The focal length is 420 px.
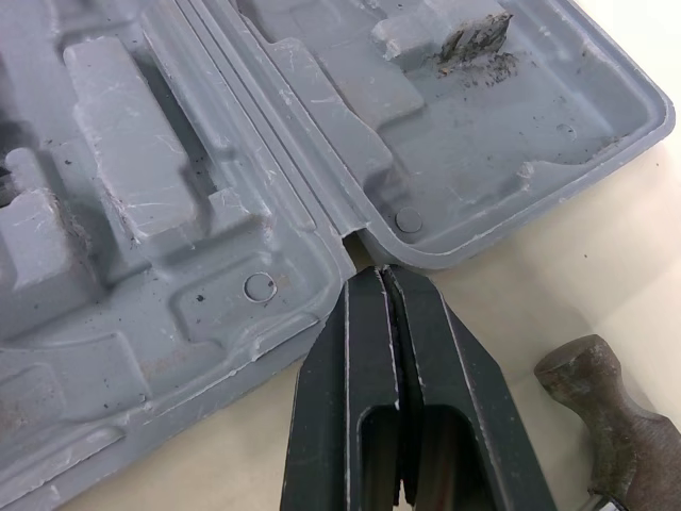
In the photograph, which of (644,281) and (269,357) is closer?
(269,357)

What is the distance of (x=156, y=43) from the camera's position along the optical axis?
0.122 metres

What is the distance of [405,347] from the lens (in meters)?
0.066

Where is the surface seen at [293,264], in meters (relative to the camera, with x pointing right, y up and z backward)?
(-0.012, -0.002, -0.109)

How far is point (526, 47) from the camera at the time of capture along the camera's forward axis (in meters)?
0.163

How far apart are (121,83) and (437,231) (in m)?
0.097

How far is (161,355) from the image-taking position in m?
0.094

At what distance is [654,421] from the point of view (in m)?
0.103

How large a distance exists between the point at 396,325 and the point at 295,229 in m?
0.039

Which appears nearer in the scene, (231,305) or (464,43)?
(231,305)

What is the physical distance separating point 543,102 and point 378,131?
6.9 cm

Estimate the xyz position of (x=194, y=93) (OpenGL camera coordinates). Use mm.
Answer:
(-41, 46, -116)

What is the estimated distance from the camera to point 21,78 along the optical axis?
4.49 inches

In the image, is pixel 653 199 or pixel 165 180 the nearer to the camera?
pixel 165 180

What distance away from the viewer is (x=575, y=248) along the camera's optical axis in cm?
13.1

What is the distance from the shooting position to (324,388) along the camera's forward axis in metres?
0.061

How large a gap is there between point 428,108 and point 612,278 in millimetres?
81

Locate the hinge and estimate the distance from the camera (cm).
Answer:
[336, 205], 10.3 cm
